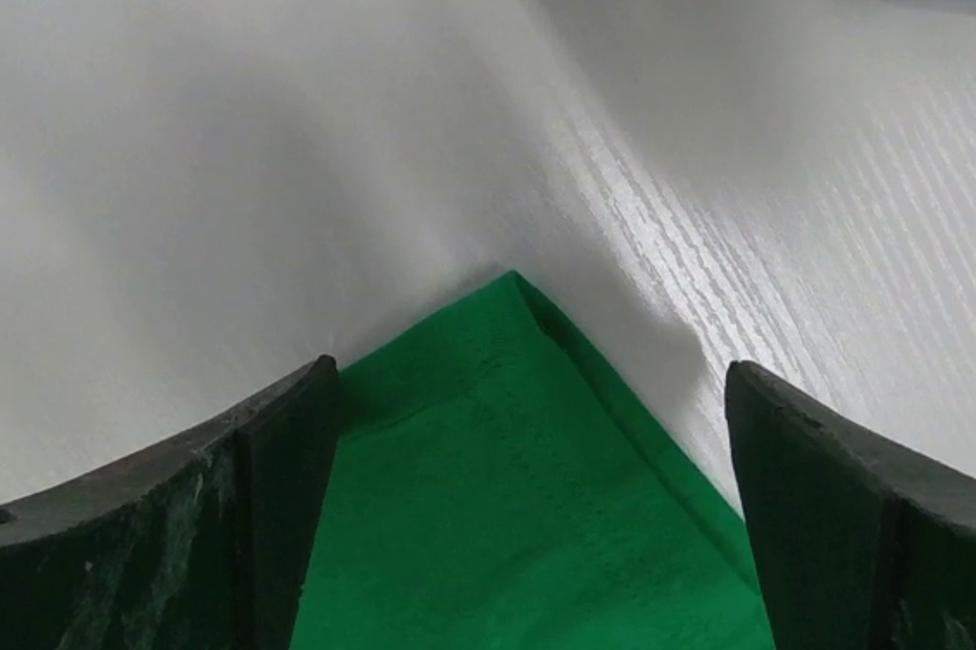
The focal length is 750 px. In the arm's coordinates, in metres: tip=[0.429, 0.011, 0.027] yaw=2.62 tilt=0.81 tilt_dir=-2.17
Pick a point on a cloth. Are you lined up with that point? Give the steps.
Cloth: pixel (531, 552)
Going straight down, the gripper lands at: (528, 369)
Gap right in the picture ≈ 0.001 m
Gap up in the picture ≈ -0.041 m
Picture right, in the arm's axes = (cos(yaw), sin(yaw)) = (cos(2.62), sin(2.62)) = (-0.867, 0.498)
Picture up, in the arm's axes = (-sin(yaw), cos(yaw)) = (-0.498, -0.867)
Move = gap right · picture right + gap up · picture up = 0.001 · (-0.867, 0.498) + (-0.041) · (-0.498, -0.867) = (0.020, 0.036) m
Target = tip + move = (0.429, 0.011) + (0.020, 0.036) = (0.449, 0.047) m
Length of the move = √(0.020² + 0.036²) = 0.041 m
Lined up (within 0.02 m)? 0.041 ≥ 0.02, so no
